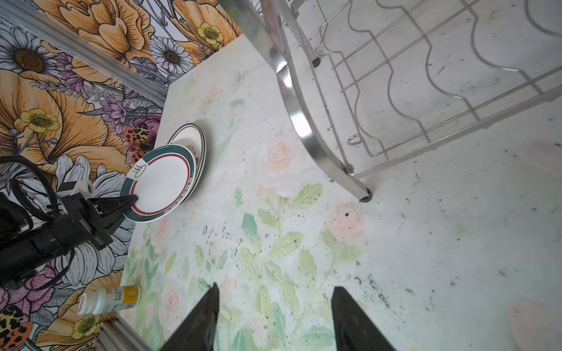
Q1. Give me the width of the small bottle, please. In cm, please. A rough figure will do.
A1. 5 cm

Q2. How far away from the viewer does the dish rack sit? In cm, please. A rough figure will do.
A2. 24 cm

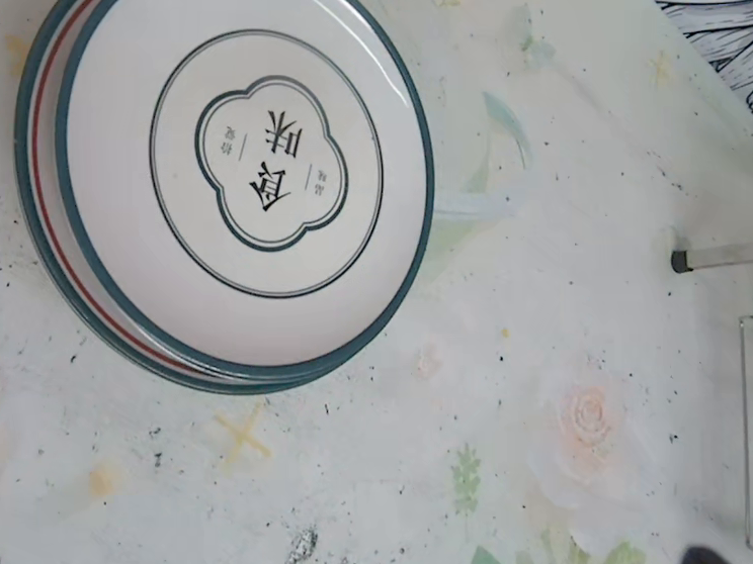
Q3. Give me the width of the top plate seen at column 240, row 120, please. In cm, please. A rough figure will do.
A3. 17 cm

Q4. How far away from the viewer does the top plate seen at column 240, row 120 sit? In cm, please. A rough figure will do.
A4. 30 cm

